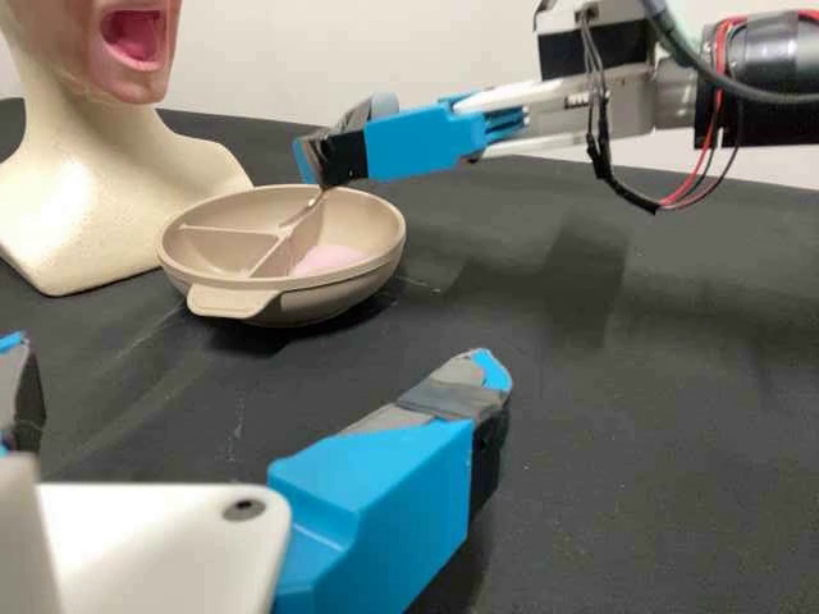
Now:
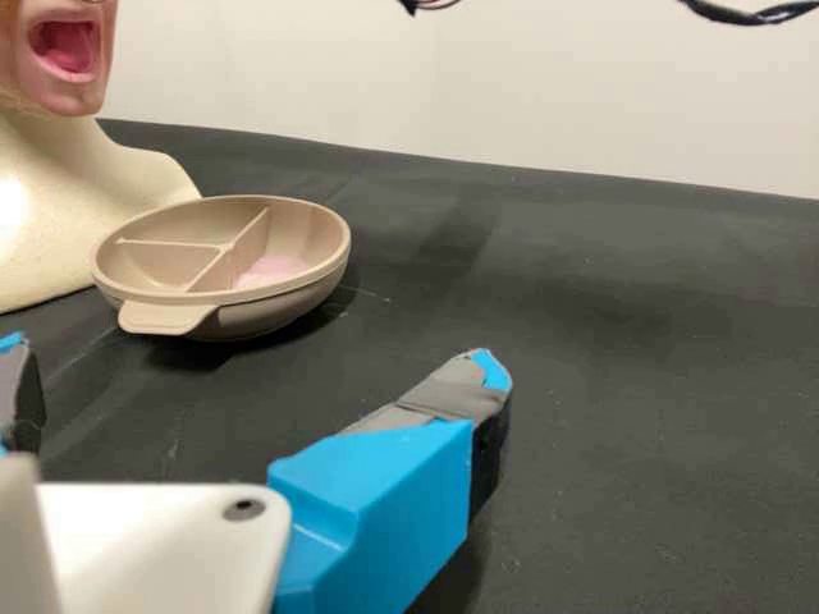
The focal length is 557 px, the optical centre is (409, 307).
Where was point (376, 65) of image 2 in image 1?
[425, 56]
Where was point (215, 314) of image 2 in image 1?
[278, 299]
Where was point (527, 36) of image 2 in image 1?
hidden
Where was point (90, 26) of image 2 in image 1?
[157, 15]
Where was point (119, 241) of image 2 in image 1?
[182, 226]
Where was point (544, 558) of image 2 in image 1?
[608, 549]
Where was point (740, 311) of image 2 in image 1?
[803, 310]
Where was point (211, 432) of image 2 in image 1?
[274, 414]
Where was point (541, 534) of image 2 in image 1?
[604, 525]
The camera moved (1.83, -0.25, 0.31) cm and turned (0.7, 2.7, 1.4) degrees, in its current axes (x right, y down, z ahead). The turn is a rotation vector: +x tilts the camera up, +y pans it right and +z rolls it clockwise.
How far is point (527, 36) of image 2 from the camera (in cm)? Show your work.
Same point in image 1: hidden, so can't triangulate
Estimated depth ~ 58.3 cm
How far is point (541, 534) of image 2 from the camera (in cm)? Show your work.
Same point in image 1: (604, 525)
Lens distortion: small
Corrected for the turn = (604, 525) rotated by (-0.7, -2.7, -1.4) degrees = (581, 525)
Shift in x = 581 - 541 = 40 px
Pixels from centre = 581 - 409 = 172 px
Depth = (focal length * move right - pixels from centre * move ahead) / shift = (557 * 1.83 - 172 * 0.31) / 40 = (1019.31 - 53.32) / 40 = 965.99 / 40 = 24.1 cm
